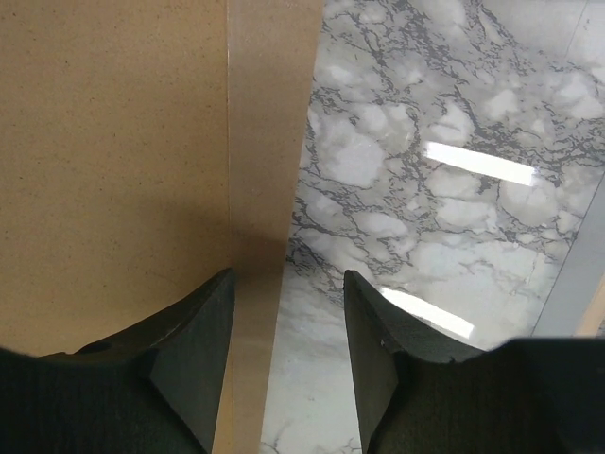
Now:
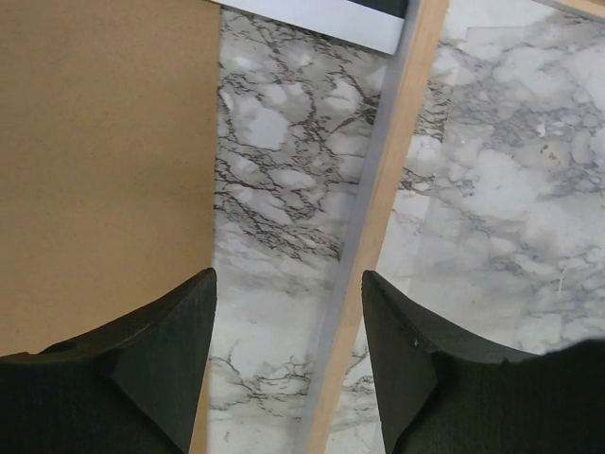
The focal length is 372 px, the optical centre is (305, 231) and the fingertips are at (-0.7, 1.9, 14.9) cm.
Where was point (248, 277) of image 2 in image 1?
[312, 345]
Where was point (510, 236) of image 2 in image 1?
out of view
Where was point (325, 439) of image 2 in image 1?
out of view
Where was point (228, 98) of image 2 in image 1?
[315, 119]
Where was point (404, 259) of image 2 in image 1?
[495, 325]
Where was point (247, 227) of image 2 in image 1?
[318, 283]
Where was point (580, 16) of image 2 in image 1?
out of view
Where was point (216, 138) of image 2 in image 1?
[297, 170]
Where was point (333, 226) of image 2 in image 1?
[420, 284]
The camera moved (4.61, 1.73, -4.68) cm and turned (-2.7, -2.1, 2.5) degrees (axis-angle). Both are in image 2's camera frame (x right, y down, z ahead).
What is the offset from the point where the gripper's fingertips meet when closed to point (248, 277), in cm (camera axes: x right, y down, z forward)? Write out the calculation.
In image 1: (312, 345)
Lens distortion: small
Without the rotation = (312, 345) rotated by (2.7, 2.1, -2.5) degrees = (330, 326)
Disparity in x = 330 - 248 = 82 px
Pixels from centre = 330 - 305 = 25 px
Depth = (focal length * move right - pixels from centre * move ahead) / disparity = (372 * 4.61 - 25 * (-4.68)) / 82 = (1714.92 - (-117)) / 82 = 1831.92 / 82 = 22.3 cm
Right of the camera = (x - centre x) * depth / focal length = (248 - 305) * 22.3 / 372 = -3.4 cm
Down from the camera = (y - centre y) * depth / focal length = (277 - 231) * 22.3 / 372 = 2.8 cm
Offset = (right, down, depth) - fingertips = (-3.4, 2.8, 22.3) - (-0.7, 1.9, 14.9) = (-2.7, 0.9, 7.4) cm
Between the fingers? no
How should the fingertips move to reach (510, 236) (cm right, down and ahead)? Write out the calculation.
In image 1: out of view, so can't triangulate
Estimated depth: about 25.3 cm
Right of the camera: about 14.1 cm
Down from the camera: about 0.4 cm
Offset = (right, down, depth) - fingertips = (14.1, 0.4, 25.3) - (-0.7, 1.9, 14.9) = (14.8, -1.5, 10.4) cm
Between the fingers? no
